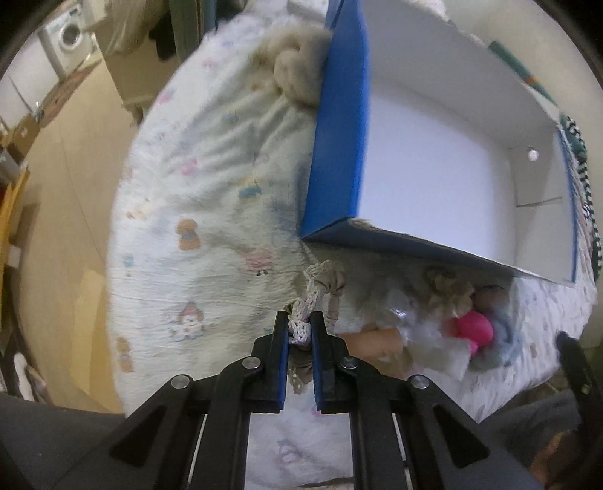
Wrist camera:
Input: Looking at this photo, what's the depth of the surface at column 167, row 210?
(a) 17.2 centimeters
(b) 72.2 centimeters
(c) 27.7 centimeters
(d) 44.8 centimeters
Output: (a)
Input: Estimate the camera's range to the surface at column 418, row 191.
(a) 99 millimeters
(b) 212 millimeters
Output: (b)
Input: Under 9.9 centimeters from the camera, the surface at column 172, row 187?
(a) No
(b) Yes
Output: (a)
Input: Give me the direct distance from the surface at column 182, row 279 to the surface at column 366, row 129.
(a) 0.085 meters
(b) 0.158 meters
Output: (b)
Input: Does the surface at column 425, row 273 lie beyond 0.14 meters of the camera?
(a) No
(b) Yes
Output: (b)
